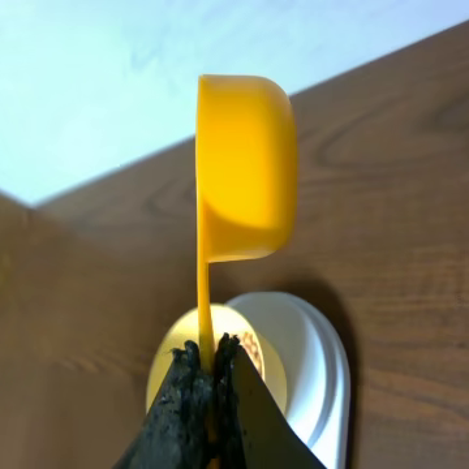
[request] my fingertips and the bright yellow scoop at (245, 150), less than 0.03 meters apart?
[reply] No.
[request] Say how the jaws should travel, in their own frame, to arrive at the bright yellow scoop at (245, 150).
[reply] 0.012 meters to the right / 0.044 meters up / 0.041 meters forward.
